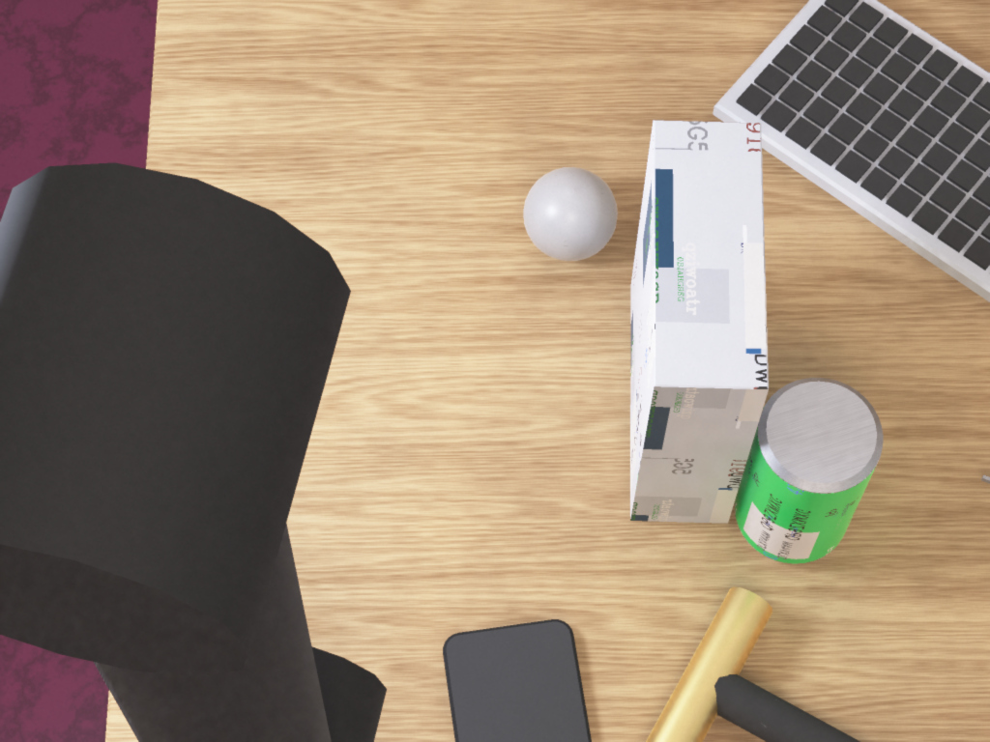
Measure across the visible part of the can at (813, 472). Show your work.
Physical size: about 6.3 cm
Edges: (750, 453), (864, 488)
Size in pixels = sqrt((864 - 750)^2 + (488 - 453)^2) = 119 px
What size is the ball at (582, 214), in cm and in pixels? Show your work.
Physical size: about 5.6 cm
Edges: (523, 214), (617, 214)
Size in pixels = 617 - 523 = 94 px
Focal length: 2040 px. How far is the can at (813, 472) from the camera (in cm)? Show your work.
Depth = focal length * physical size / size in pixels = 2040 * 6.3 / 119 = 108.0 cm
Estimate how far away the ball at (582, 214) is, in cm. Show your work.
Depth = focal length * physical size / size in pixels = 2040 * 5.6 / 94 = 121.5 cm
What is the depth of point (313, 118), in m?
1.29
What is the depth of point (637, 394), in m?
1.14
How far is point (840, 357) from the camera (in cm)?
122.1
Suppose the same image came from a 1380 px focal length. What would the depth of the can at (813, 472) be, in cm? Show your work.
Depth = focal length * physical size / size in pixels = 1380 * 6.3 / 119 = 73.1 cm
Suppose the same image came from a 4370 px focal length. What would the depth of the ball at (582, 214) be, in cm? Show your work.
Depth = focal length * physical size / size in pixels = 4370 * 5.6 / 94 = 260.3 cm
